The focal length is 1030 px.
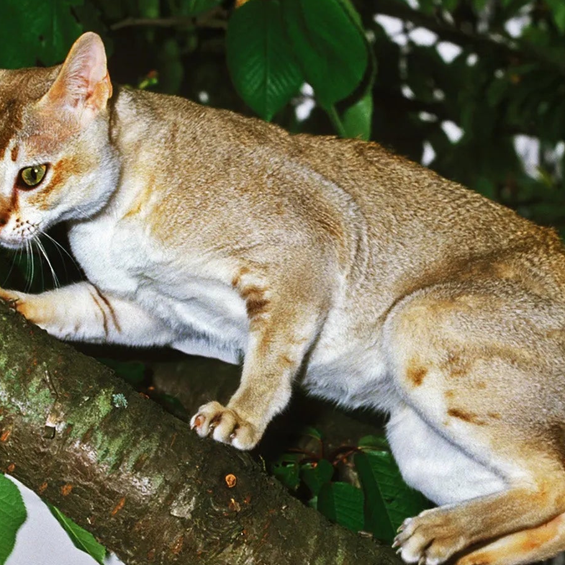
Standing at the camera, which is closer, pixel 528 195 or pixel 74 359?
pixel 74 359

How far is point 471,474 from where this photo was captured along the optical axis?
337cm

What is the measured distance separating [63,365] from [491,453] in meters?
1.38

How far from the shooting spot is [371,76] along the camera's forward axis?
355cm

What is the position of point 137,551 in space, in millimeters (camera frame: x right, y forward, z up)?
(-317, 2256, -588)

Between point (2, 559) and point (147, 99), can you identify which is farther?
point (147, 99)

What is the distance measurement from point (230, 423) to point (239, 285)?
0.56 m

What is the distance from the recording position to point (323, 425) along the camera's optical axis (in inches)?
147

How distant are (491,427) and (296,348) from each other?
63 centimetres

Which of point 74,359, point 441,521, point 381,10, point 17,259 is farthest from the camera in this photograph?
point 381,10

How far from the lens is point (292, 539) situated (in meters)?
2.34

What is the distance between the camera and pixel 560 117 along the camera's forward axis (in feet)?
18.6

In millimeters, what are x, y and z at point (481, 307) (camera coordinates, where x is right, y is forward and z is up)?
(612, 3120, -75)

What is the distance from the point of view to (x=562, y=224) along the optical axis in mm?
6042

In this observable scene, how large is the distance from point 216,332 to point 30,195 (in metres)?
0.77

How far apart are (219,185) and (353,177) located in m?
0.52

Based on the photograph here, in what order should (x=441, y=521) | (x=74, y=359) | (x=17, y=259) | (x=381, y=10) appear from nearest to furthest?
(x=74, y=359) < (x=441, y=521) < (x=17, y=259) < (x=381, y=10)

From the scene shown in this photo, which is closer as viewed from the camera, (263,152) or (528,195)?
(263,152)

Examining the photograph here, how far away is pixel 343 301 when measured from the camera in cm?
339

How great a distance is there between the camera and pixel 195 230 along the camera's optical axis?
10.7 feet

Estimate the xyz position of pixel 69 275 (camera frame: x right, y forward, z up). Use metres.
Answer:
(-0.79, 3.88, 0.02)

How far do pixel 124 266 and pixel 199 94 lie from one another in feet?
8.27

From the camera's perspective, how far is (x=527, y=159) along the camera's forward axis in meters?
7.62
